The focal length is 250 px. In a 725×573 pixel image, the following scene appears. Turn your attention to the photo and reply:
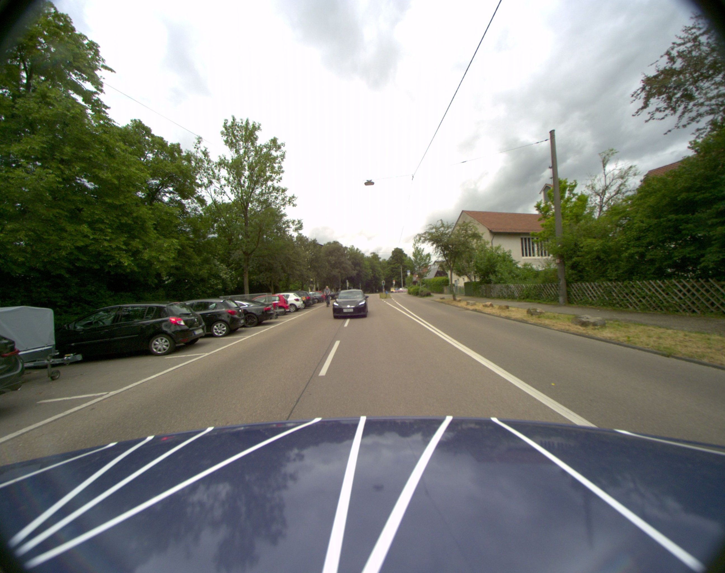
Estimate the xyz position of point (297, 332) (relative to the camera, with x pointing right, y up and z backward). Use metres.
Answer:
(-2.64, -1.73, -10.18)

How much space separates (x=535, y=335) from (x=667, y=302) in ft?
16.7

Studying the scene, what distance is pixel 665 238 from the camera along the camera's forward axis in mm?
8379

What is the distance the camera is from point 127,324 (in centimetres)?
706

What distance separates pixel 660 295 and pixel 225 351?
1472 cm

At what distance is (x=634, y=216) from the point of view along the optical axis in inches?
389

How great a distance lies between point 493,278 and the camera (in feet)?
68.2

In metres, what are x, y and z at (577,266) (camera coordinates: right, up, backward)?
(10.42, 1.10, -12.41)

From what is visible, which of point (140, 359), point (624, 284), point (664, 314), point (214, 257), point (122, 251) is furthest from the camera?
point (214, 257)

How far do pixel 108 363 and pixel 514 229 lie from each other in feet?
161

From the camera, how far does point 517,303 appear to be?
16.5 m

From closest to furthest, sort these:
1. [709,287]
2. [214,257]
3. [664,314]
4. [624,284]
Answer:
[709,287] < [664,314] < [624,284] < [214,257]

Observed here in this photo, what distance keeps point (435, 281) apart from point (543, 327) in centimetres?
3445

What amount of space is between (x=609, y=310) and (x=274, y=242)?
23.6 meters

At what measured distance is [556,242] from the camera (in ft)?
42.1

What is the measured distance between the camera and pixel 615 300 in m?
10.6

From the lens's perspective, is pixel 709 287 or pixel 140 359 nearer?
pixel 140 359

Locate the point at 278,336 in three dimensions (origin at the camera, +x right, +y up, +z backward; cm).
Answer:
(-326, -178, -971)

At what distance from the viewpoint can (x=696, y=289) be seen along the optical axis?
795 centimetres

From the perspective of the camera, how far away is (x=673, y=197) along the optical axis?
7752 mm

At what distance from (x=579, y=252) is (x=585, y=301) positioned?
7.87 feet

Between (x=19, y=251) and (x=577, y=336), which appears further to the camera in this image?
(x=19, y=251)

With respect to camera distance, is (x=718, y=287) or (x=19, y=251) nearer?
(x=718, y=287)
